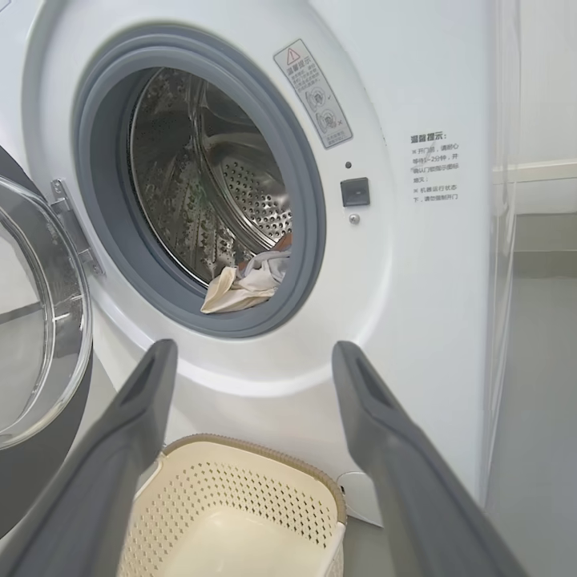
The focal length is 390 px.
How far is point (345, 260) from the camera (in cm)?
36.1
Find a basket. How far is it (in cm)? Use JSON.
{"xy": [238, 514], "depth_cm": 62.7}
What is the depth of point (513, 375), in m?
0.729
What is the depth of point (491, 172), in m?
0.255
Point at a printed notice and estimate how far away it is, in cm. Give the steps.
Pixel: (295, 61)
Edge pixels: (288, 47), (342, 142)
Apparent size = √((342 − 288)² + (142 − 47)²) = 109 px
Real size ≈ 8.1 cm
Depth = focal length × real size ÷ apparent size = 390 × 8.1 ÷ 109 = 29.0 cm
